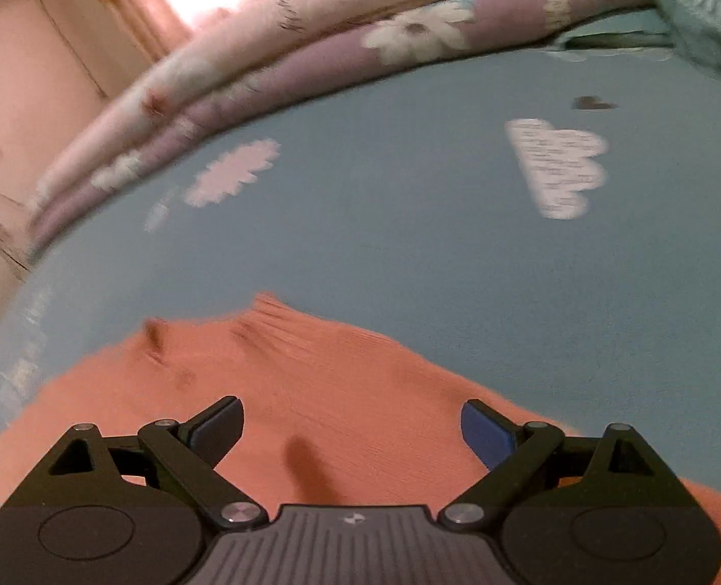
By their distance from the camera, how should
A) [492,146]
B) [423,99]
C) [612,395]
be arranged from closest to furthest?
[612,395] < [492,146] < [423,99]

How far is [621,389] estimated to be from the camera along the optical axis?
0.123 m

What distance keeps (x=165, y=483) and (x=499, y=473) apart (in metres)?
0.073

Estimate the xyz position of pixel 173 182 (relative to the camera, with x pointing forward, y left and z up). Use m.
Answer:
(0.684, 0.378, 0.229)

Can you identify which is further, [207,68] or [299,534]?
[207,68]

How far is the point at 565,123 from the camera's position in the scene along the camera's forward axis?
0.243 m

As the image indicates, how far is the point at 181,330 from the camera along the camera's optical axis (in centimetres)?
29.8

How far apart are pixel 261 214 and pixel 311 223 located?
0.089 meters

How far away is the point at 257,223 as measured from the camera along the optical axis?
0.360 metres

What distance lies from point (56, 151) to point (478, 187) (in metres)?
2.386

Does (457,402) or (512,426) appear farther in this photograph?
(457,402)

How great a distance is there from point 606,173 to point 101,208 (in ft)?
3.435

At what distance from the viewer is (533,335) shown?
159mm

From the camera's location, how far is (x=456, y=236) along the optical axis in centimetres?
22.1

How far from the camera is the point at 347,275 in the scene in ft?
0.802

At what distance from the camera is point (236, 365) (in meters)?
0.227

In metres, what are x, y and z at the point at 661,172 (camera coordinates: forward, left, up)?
(0.173, -0.187, 0.079)

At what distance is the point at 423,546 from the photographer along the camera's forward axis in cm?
4.8

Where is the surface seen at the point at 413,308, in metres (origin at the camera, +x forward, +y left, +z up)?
(0.202, -0.028, -0.008)

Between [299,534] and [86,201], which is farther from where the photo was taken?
[86,201]

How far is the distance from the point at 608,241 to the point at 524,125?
0.469 feet

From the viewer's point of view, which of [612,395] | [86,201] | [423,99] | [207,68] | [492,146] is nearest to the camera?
[612,395]

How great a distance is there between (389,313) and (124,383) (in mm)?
259
